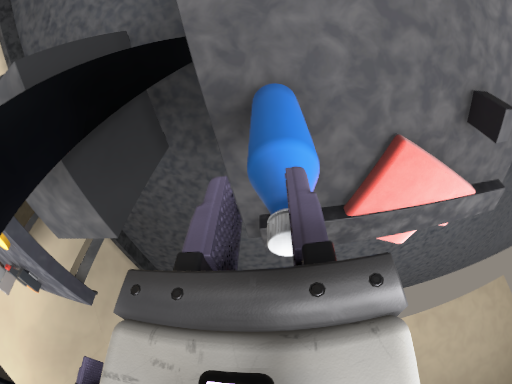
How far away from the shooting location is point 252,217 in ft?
1.585

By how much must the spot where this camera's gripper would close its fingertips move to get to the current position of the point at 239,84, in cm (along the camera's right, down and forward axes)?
(-2.7, -15.9, 16.7)

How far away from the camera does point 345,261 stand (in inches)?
2.45

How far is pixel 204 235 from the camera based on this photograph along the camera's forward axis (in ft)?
0.294

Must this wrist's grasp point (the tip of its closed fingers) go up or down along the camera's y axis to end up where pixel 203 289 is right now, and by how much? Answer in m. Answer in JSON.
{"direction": "down", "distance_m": 0.027}

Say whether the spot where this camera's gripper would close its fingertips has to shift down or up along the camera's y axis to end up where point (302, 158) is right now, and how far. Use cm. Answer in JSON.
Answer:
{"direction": "up", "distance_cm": 2.9}

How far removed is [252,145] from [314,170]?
0.060 meters

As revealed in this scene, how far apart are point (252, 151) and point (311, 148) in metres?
0.050

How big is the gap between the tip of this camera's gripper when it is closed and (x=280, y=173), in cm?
4.0

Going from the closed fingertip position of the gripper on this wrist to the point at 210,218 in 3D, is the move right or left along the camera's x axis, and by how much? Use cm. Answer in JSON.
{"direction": "left", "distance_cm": 2.3}

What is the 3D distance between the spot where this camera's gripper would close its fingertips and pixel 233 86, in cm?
23.3

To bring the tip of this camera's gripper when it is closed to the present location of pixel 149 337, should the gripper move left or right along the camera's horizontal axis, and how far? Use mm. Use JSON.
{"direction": "left", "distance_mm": 35}

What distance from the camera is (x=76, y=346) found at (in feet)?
2.629

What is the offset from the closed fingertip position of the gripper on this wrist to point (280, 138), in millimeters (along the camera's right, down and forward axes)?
(17, -46, 46)

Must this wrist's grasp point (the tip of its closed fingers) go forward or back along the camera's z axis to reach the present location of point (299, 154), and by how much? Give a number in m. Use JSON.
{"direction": "forward", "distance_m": 0.040}

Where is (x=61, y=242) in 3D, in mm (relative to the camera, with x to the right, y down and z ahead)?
(-1138, 296, 937)

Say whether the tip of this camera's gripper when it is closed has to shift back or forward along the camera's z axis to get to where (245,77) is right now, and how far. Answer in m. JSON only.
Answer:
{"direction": "forward", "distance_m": 0.160}

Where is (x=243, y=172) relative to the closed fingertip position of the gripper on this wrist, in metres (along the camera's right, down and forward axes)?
(-0.026, -0.038, 0.273)

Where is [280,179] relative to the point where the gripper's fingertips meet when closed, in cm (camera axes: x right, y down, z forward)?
(1.5, -1.2, 3.1)

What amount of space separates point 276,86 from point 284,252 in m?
0.224
